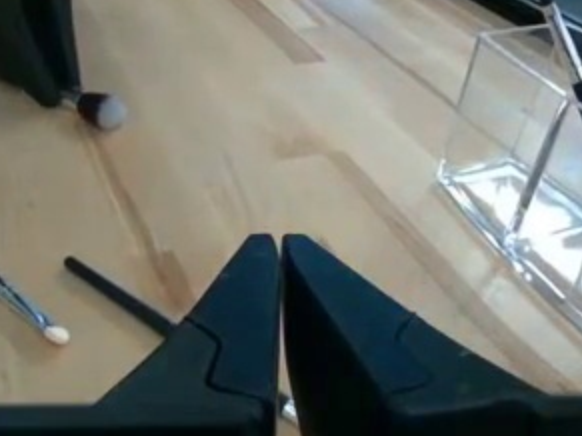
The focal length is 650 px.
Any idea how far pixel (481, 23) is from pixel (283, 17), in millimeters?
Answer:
Around 161 mm.
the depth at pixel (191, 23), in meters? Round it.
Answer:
The depth is 0.45 m.
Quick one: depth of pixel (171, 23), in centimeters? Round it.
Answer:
I'd say 45 cm.
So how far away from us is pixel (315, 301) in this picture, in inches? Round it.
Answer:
The depth is 3 in.
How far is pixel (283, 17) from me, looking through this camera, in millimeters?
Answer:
Maybe 477 mm.
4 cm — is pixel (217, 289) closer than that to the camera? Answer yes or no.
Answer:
No.
